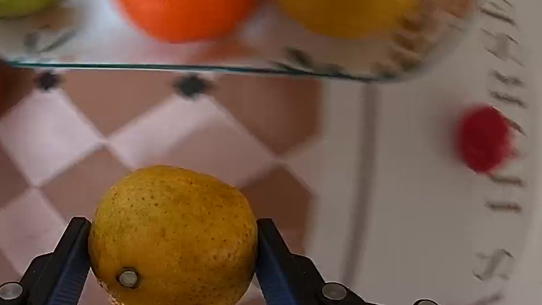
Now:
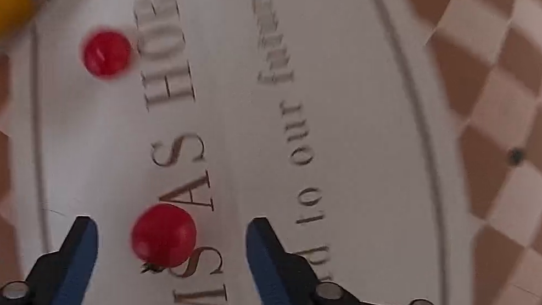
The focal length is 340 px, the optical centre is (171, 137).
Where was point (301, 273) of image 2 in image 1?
on the gripper
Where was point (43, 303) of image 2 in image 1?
on the gripper
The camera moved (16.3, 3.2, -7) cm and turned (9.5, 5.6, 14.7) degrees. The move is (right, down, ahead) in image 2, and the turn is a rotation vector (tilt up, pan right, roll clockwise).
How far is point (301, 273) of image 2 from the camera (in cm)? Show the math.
Same point in image 1: it moves with the camera, so can't triangulate
Estimated depth ≈ 8.4 cm
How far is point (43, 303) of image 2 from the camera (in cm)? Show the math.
Same point in image 1: it moves with the camera, so can't triangulate
Estimated depth ≈ 7.5 cm
